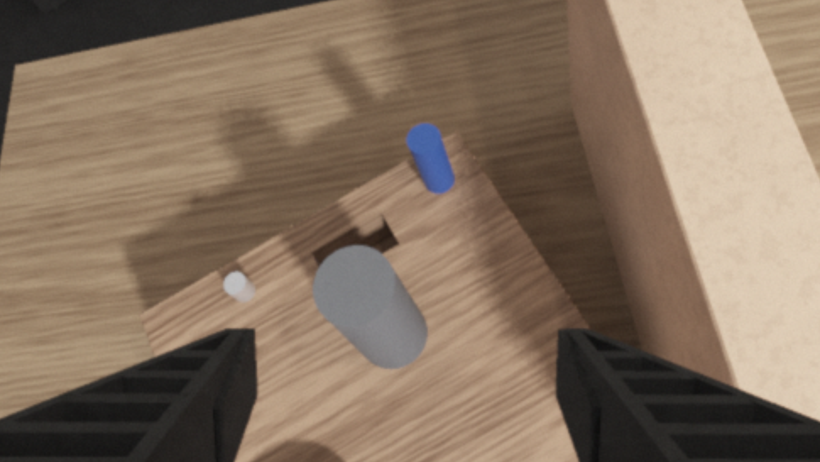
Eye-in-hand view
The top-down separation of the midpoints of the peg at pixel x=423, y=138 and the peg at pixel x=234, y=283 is 101 mm.
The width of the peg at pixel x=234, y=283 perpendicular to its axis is 10 mm.
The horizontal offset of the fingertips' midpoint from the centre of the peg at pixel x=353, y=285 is 74 mm.
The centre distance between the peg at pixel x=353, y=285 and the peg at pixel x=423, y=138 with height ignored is 73 mm.
